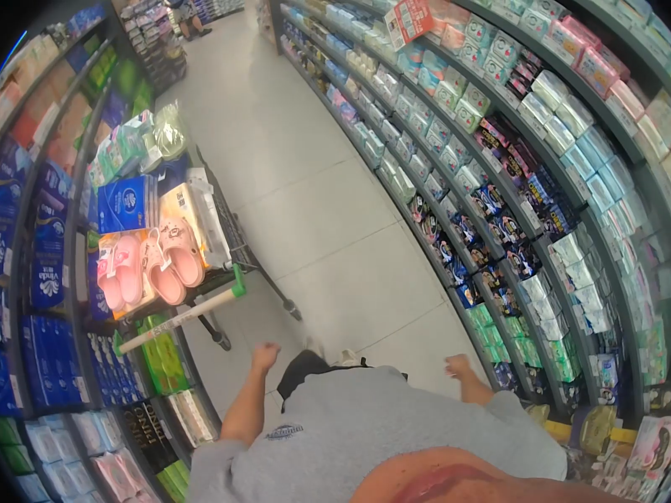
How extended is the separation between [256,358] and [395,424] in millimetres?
427

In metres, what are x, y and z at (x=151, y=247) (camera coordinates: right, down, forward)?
(-0.511, -0.019, 0.586)

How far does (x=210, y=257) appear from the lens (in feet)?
2.167

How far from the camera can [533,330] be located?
2.688ft

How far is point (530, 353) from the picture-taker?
34.17 inches

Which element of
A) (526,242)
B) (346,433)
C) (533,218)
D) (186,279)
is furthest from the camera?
(526,242)

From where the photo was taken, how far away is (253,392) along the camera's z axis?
449mm

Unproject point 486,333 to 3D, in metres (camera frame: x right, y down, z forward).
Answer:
(0.802, 0.432, 1.166)

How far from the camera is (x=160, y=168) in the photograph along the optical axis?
2.226 ft

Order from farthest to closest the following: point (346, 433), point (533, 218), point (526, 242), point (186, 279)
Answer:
1. point (526, 242)
2. point (533, 218)
3. point (186, 279)
4. point (346, 433)

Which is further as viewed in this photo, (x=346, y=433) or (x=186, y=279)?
(x=186, y=279)

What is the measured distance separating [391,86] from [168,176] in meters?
1.069

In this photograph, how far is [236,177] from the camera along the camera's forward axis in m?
2.037

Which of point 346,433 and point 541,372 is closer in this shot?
point 346,433

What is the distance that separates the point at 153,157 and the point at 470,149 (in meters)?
1.114

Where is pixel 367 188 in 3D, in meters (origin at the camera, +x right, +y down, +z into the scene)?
(0.210, -0.418, 1.681)

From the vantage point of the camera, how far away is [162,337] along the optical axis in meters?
1.197

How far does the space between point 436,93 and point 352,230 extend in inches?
39.14

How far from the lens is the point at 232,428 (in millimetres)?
353

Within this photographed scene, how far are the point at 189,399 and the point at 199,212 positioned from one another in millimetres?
1140

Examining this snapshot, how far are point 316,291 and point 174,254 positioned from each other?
3.368 feet

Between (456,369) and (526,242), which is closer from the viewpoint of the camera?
(456,369)

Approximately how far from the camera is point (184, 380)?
3.872 feet
